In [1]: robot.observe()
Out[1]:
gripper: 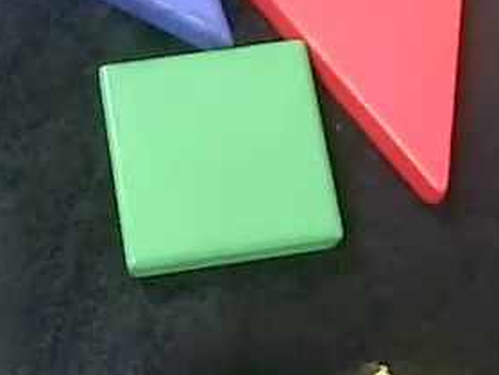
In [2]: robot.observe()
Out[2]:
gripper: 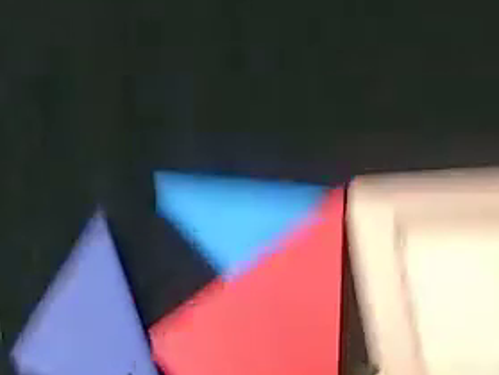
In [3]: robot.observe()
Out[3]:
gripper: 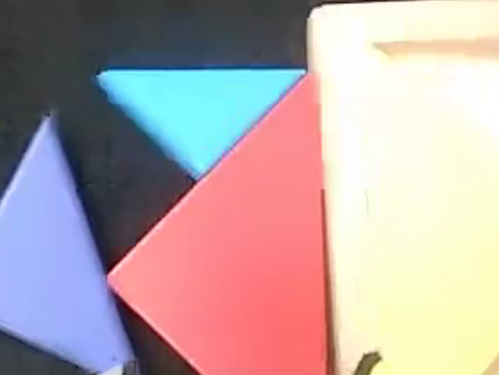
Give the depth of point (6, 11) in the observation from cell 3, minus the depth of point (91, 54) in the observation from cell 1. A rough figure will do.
49 millimeters
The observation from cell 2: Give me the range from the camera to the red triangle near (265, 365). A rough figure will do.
204 millimeters
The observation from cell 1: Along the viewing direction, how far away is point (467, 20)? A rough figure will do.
152 millimeters
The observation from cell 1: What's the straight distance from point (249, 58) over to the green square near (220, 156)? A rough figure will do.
17 millimeters
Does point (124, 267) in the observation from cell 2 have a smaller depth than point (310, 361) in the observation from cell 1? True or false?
False
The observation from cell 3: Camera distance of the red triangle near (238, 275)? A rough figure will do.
179 millimeters
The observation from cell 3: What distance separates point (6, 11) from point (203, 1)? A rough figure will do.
47 millimeters
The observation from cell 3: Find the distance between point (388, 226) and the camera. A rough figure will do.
186 millimeters
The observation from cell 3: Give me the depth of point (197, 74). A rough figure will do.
189 millimeters
